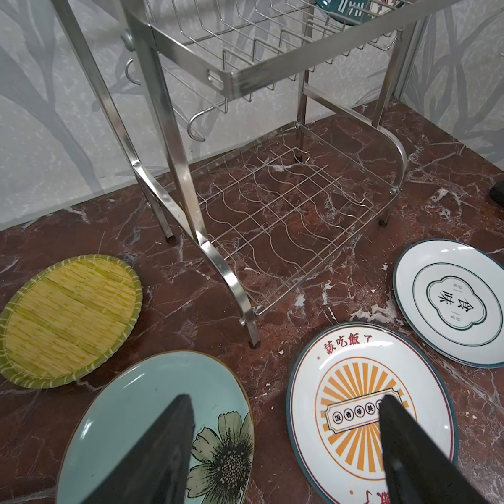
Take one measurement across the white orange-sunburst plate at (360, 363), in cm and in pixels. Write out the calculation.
Actual span ≈ 19.8 cm
Opposite edges: (294, 451), (434, 370)
Span in pixels = √((434 - 294)² + (451 - 370)²) = 162 px
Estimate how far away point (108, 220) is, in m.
0.503
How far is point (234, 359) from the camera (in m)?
0.381
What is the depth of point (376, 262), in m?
0.480
